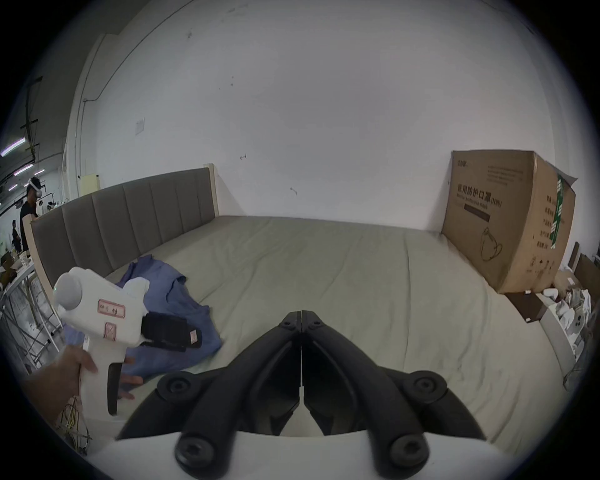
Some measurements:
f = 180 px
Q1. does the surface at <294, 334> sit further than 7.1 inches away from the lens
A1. no

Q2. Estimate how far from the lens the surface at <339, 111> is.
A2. 771 millimetres

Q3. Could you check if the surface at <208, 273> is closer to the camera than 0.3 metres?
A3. no

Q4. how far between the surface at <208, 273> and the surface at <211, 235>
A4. 369 millimetres

